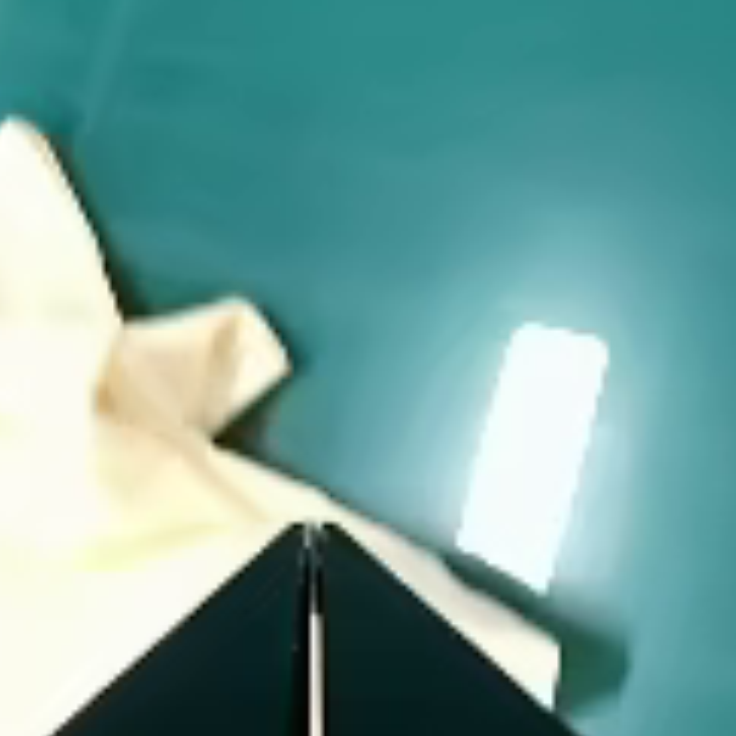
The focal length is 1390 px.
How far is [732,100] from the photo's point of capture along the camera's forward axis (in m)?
0.440

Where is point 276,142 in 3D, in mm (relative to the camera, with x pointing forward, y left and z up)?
(504, 33, 82)

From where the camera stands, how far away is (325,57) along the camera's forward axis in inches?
19.72

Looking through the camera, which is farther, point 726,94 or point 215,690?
point 726,94

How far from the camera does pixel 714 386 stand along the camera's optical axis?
43.1cm

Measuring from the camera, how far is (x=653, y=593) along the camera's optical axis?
429mm

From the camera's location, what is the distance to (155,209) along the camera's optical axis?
522 mm

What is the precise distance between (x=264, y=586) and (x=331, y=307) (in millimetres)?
345

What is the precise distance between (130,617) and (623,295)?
0.665 feet

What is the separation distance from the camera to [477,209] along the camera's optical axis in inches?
18.48

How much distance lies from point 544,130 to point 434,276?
0.195 feet

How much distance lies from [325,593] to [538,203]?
0.332 meters

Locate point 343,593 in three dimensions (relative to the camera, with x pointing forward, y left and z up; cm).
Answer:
(14.3, 0.3, -2.3)

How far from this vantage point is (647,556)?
1.415 ft

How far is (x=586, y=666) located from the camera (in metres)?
0.435

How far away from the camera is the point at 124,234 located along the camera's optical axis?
1.727ft

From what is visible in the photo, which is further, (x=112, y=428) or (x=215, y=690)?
(x=112, y=428)

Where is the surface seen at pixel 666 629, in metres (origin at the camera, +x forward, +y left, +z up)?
(0.427, -0.088, -0.078)

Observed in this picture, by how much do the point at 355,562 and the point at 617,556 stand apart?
29.4 cm

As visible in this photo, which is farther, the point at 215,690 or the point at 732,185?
the point at 732,185

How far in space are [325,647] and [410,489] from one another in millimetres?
327
